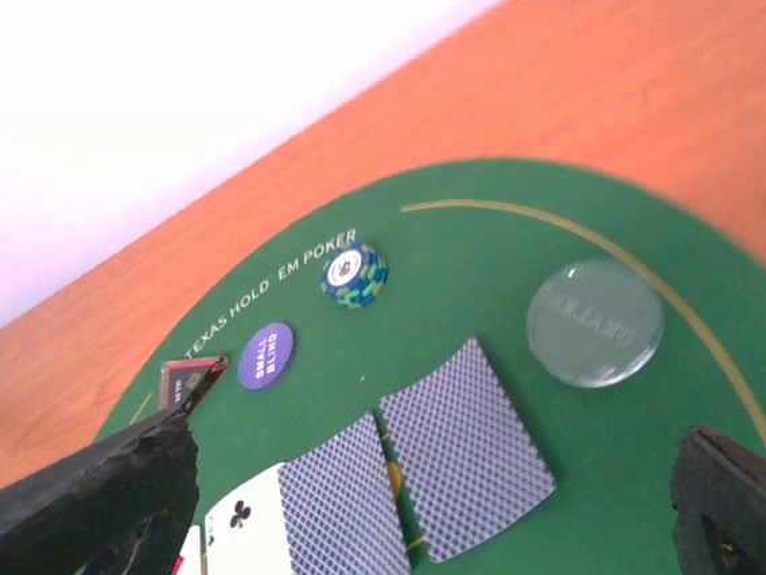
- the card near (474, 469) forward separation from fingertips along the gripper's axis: 3.7 in.
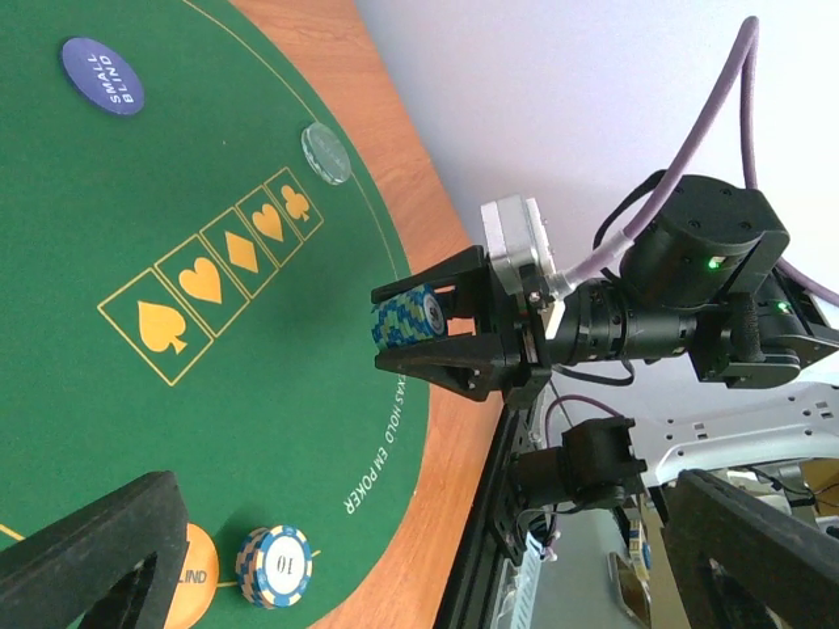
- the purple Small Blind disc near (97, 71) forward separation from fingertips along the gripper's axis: 10.0 in.
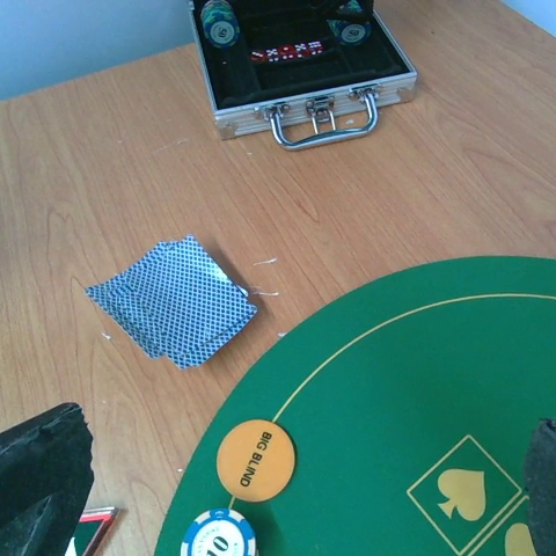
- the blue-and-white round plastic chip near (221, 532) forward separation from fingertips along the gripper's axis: 3.2 in.
